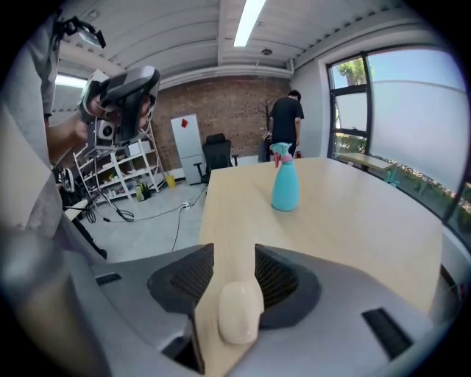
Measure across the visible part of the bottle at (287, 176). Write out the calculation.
Real size ≈ 5.7 cm
Edges: (275, 177), (297, 176)
Size in pixels = √((297 − 275)² + (177 − 176)²) = 22 px
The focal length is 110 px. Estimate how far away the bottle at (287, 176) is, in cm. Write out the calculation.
Distance from the camera = focal length × real size ÷ size in pixels = 110 × 5.7 ÷ 22 = 28.5 cm
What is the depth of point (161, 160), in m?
2.706
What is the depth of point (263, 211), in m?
0.325
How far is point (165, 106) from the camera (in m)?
2.103
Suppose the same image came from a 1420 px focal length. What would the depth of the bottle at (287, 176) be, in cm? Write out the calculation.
Distance from the camera = focal length × real size ÷ size in pixels = 1420 × 5.7 ÷ 22 = 367.9 cm
